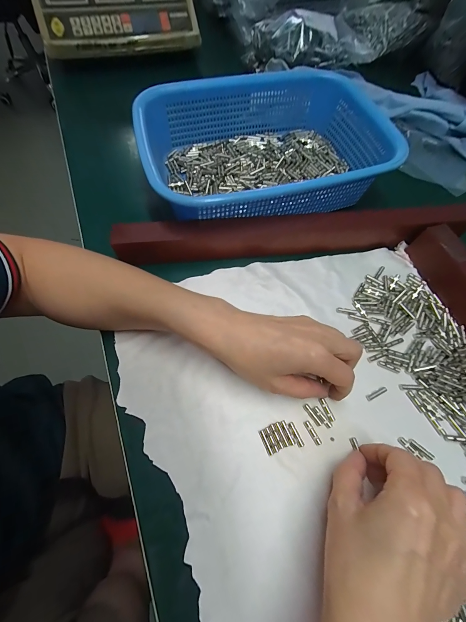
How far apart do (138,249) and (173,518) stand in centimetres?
23.8

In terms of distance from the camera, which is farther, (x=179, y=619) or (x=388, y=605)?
(x=179, y=619)

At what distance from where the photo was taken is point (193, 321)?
7.66 inches

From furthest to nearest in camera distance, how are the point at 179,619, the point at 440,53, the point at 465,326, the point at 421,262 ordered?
the point at 440,53
the point at 421,262
the point at 465,326
the point at 179,619

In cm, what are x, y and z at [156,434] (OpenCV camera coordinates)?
(-6.5, 10.4, 21.3)

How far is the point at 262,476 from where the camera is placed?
0.663 feet

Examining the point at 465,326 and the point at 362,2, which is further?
the point at 362,2

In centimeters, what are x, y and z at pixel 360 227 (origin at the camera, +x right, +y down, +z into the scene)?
(14.7, -9.7, 29.2)

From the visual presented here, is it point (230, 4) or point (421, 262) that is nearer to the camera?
point (421, 262)

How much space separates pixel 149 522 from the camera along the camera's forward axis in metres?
0.189

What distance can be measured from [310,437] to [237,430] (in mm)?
64

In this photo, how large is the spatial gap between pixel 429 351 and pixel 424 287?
0.075 metres

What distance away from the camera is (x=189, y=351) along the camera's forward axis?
24.3 centimetres

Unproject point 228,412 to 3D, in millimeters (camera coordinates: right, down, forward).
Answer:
(-4, 89, 222)

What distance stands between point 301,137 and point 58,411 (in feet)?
1.754

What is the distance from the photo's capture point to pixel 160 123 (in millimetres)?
329

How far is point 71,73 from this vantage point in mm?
456

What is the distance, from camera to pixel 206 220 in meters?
0.270

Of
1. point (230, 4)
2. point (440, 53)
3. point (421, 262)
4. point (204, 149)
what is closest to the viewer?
point (421, 262)

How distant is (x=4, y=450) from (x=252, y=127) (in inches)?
19.20

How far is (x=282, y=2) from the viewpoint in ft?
1.393

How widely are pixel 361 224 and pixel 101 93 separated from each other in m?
0.578

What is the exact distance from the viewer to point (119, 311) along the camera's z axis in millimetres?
211
